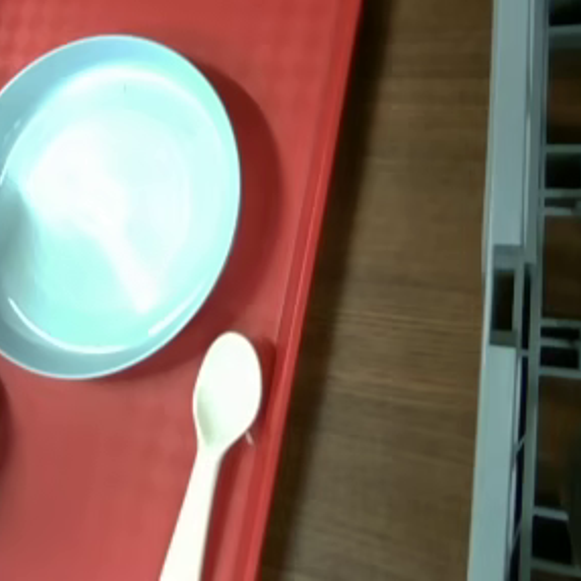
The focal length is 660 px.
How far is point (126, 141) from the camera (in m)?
0.367
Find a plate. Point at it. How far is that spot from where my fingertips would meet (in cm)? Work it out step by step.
Where the fingertips would meet: at (253, 456), depth ~ 9.5 cm
Plate: at (96, 175), depth ~ 37.1 cm
Ahead = object depth - fingertip depth = 37.1 - 9.5 = 27.6 cm
Right of the fingertips ~ -8.9 cm
Down from the fingertips ~ -5.6 cm
Total distance = sqrt(ahead**2 + right**2 + down**2) = sqrt(27.6**2 + (-8.9)**2 + (-5.6)**2) = 29.5 cm
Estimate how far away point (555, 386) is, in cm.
26.7
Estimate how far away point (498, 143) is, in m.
0.195
